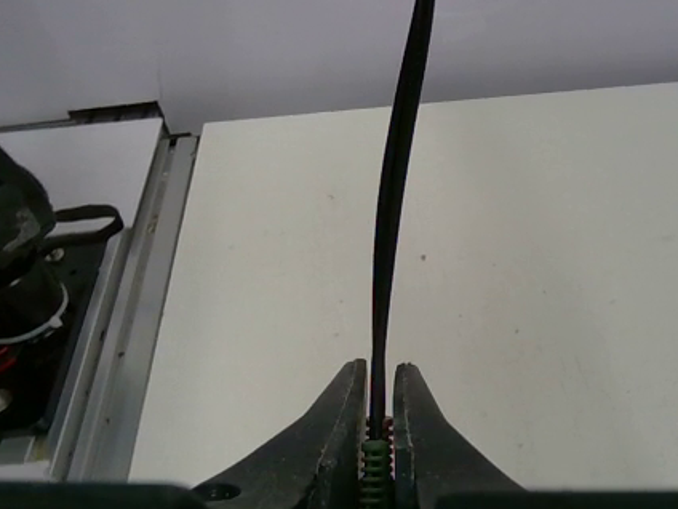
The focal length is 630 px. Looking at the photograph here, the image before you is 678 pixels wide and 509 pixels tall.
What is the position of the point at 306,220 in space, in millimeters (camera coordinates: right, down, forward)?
(-28, -30, 568)

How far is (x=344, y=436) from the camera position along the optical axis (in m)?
0.101

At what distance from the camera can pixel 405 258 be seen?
515mm

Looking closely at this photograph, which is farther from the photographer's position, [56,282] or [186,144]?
[186,144]

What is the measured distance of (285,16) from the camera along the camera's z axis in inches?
26.52

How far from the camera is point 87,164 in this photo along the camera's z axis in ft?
2.200

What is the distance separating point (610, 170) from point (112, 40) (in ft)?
1.695

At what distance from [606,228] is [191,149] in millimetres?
435

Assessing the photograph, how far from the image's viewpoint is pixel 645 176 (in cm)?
56.3

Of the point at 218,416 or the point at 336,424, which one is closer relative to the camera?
the point at 336,424

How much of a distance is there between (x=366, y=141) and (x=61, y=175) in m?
0.305

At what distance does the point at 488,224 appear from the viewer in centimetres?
53.7

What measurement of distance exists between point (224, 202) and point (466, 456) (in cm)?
53.4

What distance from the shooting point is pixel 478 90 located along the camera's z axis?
72.6 centimetres

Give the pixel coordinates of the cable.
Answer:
(405, 127)

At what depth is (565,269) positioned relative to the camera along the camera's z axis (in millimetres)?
484

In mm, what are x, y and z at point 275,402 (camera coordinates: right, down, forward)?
(-42, 100, 424)

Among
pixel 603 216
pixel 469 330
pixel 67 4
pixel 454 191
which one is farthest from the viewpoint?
pixel 67 4
